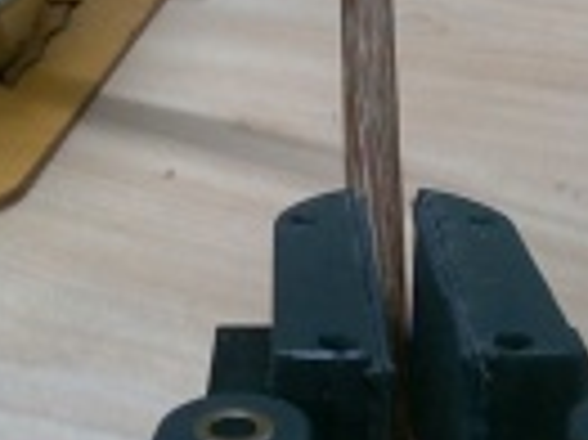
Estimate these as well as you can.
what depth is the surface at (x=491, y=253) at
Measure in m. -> about 0.09 m
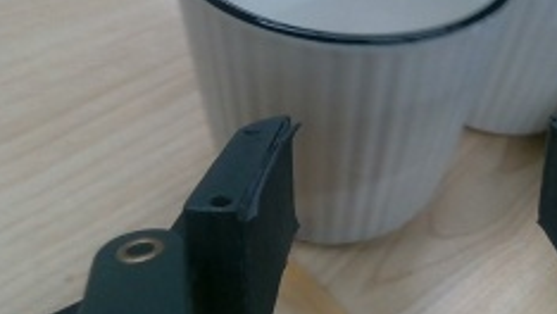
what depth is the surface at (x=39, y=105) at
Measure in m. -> about 0.22 m
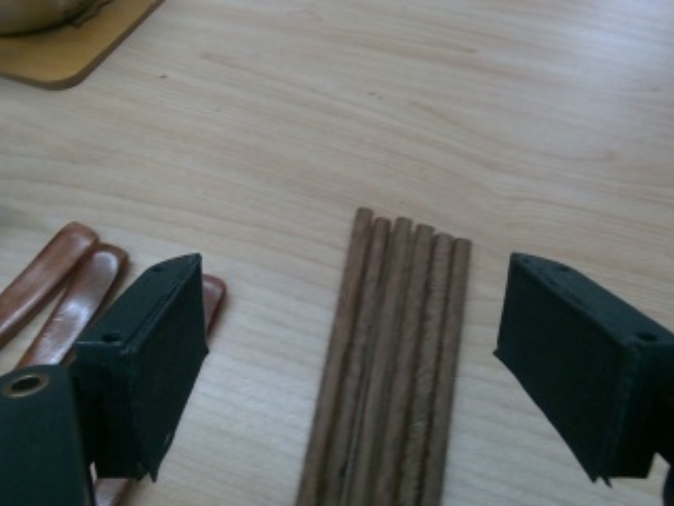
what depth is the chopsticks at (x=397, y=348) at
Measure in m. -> about 0.16 m
